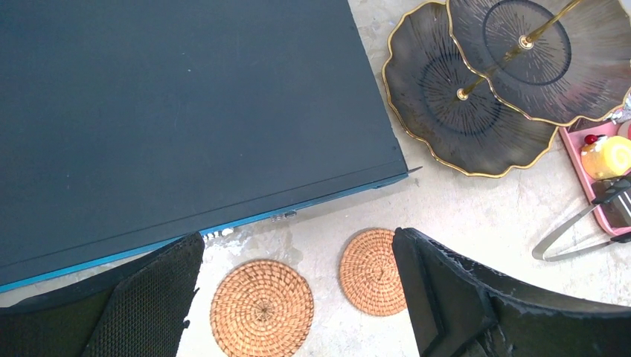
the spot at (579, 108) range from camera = 29 cm
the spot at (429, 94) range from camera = 42 cm
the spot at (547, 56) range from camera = 32 cm
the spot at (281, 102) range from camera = 35 cm
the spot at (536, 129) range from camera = 42 cm
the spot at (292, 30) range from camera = 37 cm
